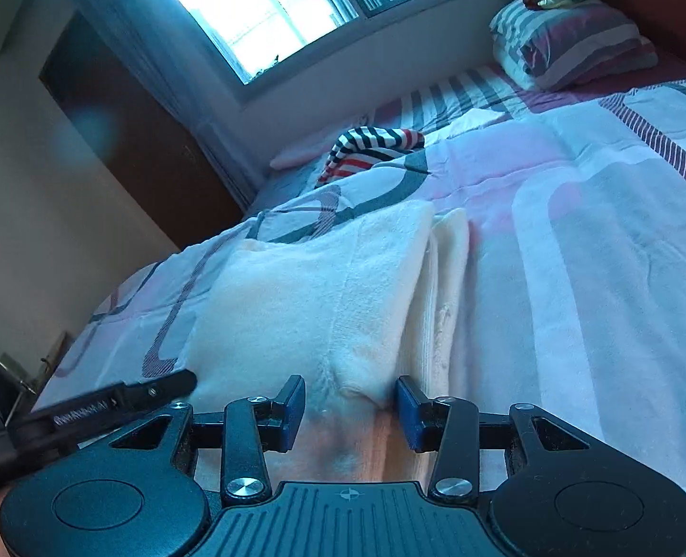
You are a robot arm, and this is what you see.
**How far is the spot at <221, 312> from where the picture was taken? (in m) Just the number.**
0.204

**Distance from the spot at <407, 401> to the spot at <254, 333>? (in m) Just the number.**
0.104

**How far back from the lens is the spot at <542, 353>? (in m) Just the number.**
0.144

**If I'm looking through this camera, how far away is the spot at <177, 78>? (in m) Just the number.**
1.629

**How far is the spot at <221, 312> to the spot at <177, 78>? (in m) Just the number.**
2.032

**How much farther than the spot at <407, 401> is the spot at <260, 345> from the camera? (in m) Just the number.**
0.070

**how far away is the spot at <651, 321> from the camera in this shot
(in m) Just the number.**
0.118

